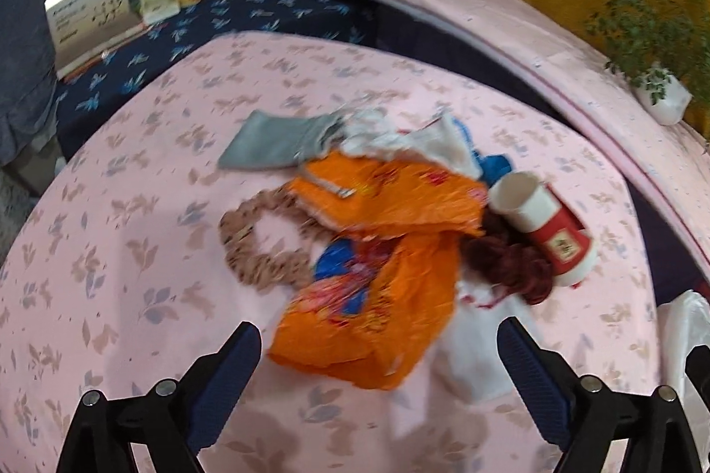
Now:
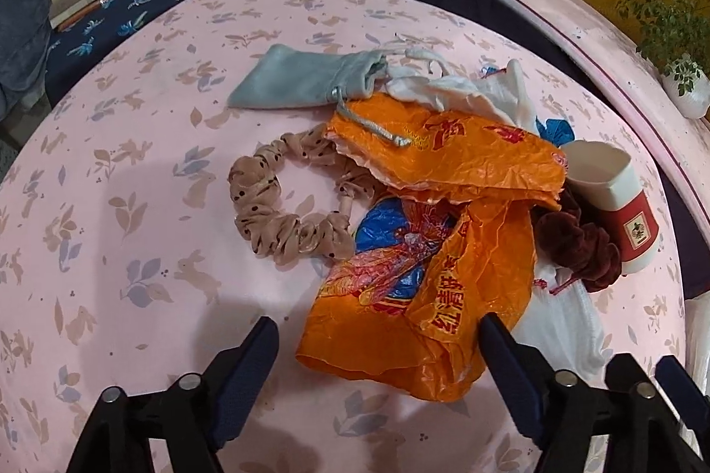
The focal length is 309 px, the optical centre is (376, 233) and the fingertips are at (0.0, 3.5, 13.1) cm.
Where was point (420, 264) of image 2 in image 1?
[364, 287]
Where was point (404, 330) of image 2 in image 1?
[346, 336]
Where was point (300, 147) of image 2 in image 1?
[272, 201]
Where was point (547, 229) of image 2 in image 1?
[471, 253]
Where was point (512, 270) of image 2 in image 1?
[442, 288]
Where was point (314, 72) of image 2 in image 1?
[284, 136]
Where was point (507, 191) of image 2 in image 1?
[426, 225]
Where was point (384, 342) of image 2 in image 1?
[332, 345]
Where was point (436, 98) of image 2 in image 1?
[383, 151]
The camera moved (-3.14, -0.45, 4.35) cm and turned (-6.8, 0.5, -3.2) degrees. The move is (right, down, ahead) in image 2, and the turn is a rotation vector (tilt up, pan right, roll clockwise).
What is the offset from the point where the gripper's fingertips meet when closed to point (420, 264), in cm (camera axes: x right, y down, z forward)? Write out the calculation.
In image 1: (364, 287)
Lens distortion: small
Without the rotation = (364, 287) rotated by (6.8, -0.5, 3.2) degrees = (360, 249)
Parallax in x = 360 - 420 = -60 px
Pixels from centre = 360 - 376 = -16 px
Depth = (focal length * move right - pixels from centre * move ahead) / parallax = (309 * (-3.14) - (-16) * 4.35) / (-60) = (-970.26 - (-69.6)) / (-60) = -900.66 / (-60) = 15.0 cm
Right of the camera = (x - centre x) * depth / focal length = (420 - 376) * 15.0 / 309 = 2.1 cm
Down from the camera = (y - centre y) * depth / focal length = (264 - 233) * 15.0 / 309 = 1.5 cm
Offset = (right, down, depth) - fingertips = (2.1, 1.5, 15.0) - (0.0, 3.5, 13.1) = (2.1, -2.0, 1.9) cm
Between the fingers? no
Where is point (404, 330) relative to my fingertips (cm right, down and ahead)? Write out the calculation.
In image 1: (346, 336)
Lens distortion: small
Without the rotation = (346, 336) rotated by (6.8, -0.5, 3.2) degrees = (340, 295)
Parallax in x = 340 - 404 = -64 px
Pixels from centre = 340 - 376 = -36 px
Depth = (focal length * move right - pixels from centre * move ahead) / parallax = (309 * (-3.14) - (-36) * 4.35) / (-64) = (-970.26 - (-156.6)) / (-64) = -813.66 / (-64) = 12.7 cm
Right of the camera ~ 1.2 cm
Down from the camera ~ 4.2 cm
Offset = (right, down, depth) - fingertips = (1.2, 4.2, 12.7) - (0.0, 3.5, 13.1) = (1.2, 0.7, -0.4) cm
Between the fingers? yes
